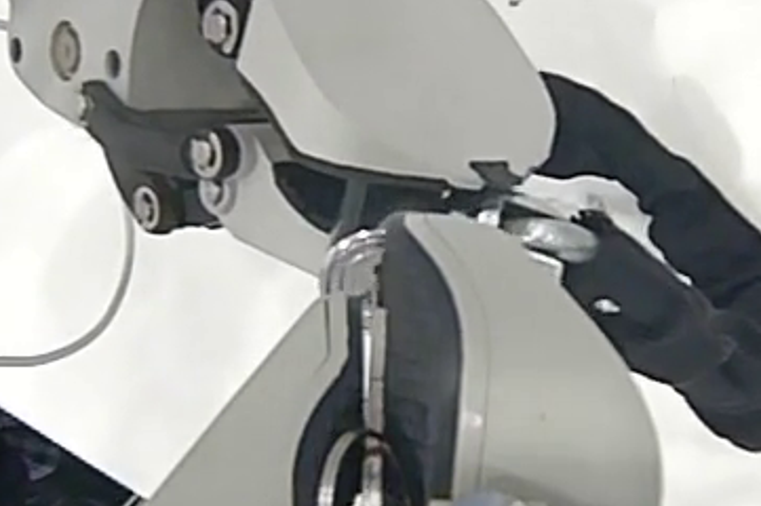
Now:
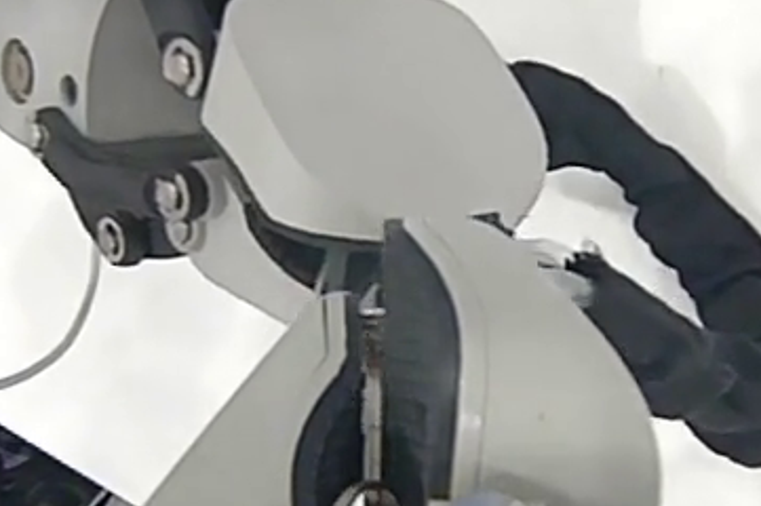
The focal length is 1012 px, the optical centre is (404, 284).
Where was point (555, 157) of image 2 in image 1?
[568, 153]
